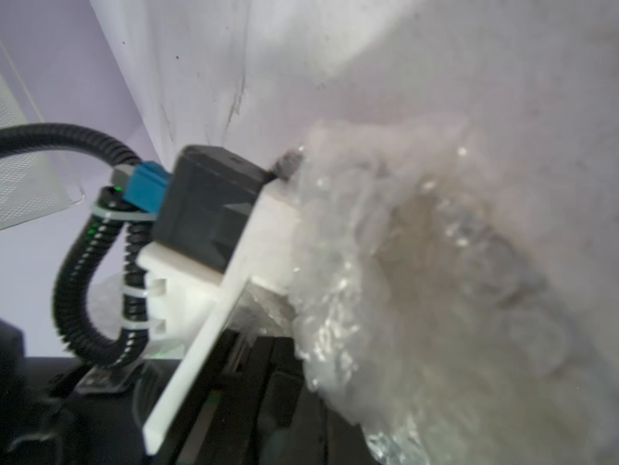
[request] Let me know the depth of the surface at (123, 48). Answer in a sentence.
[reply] The camera is separated from the surface at (123, 48) by 367 millimeters.
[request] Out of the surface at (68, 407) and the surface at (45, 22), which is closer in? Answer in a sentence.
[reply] Looking at the surface at (68, 407) and the surface at (45, 22), the camera sits closer to the surface at (68, 407).
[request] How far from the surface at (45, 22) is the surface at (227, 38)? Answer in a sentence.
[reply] The Euclidean distance from the surface at (227, 38) to the surface at (45, 22) measures 482 millimeters.
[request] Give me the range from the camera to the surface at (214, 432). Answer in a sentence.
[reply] The camera depth at the surface at (214, 432) is 80 millimeters.
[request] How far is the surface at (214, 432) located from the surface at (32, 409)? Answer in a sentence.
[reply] The distance separating the surface at (214, 432) and the surface at (32, 409) is roughly 74 millimeters.
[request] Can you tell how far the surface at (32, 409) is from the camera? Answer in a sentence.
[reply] The surface at (32, 409) has a depth from the camera of 100 millimeters.
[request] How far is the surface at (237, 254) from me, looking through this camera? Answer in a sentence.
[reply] The distance from the camera to the surface at (237, 254) is 80 millimeters.
